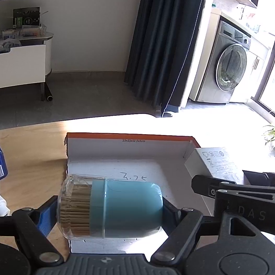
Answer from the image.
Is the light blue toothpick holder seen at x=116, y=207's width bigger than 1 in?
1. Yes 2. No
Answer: 1
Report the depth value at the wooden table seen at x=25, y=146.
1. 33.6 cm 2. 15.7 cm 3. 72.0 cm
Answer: 1
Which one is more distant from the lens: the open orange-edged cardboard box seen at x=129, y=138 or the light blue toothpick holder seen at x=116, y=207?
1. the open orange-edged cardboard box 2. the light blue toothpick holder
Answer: 1
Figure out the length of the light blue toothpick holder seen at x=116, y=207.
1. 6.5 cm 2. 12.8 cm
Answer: 1
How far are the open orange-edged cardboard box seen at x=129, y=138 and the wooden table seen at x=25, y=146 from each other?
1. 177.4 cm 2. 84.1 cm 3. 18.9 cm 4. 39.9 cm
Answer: 3
